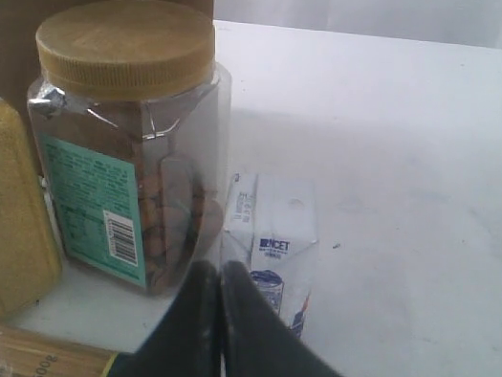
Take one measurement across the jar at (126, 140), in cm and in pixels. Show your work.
Physical size ≈ 17.5 cm
Edge pixels: (120, 278), (134, 0)
Apparent size = sqrt((134 - 120)^2 + (278 - 0)^2) = 278 px
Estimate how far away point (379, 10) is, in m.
0.723
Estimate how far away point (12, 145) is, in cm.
24.2
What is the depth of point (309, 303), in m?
0.310
